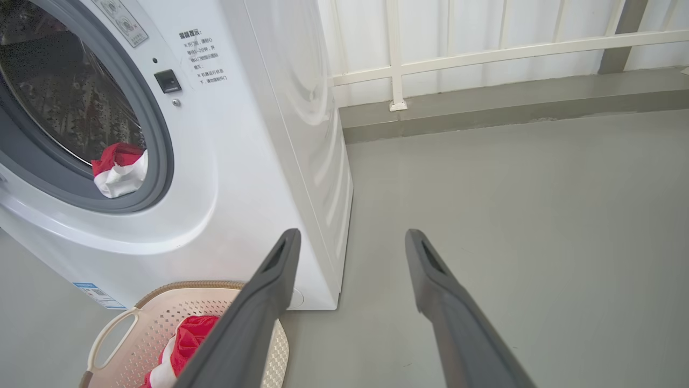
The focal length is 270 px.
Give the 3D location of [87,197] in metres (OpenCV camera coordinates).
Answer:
(-0.422, -0.031, 0.422)

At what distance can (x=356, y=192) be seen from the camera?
873mm

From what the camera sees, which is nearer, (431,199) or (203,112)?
(203,112)

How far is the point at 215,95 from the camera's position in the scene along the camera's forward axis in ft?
0.875

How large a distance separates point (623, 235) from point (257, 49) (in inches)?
31.43

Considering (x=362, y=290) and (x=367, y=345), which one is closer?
(x=367, y=345)

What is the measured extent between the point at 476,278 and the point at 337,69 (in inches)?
40.61

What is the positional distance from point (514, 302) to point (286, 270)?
1.854 feet

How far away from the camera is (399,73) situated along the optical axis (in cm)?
109.1

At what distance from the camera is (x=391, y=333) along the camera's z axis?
505 millimetres

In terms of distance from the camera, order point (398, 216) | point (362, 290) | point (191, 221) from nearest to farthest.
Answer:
point (191, 221)
point (362, 290)
point (398, 216)

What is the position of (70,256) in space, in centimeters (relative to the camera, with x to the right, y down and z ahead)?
(-53.3, 7.9, 49.6)

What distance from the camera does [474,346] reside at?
0.202 ft

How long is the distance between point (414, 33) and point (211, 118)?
109.1 cm

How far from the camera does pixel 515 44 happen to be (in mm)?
1019

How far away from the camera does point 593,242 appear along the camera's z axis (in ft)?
1.849

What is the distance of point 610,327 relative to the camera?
434 mm
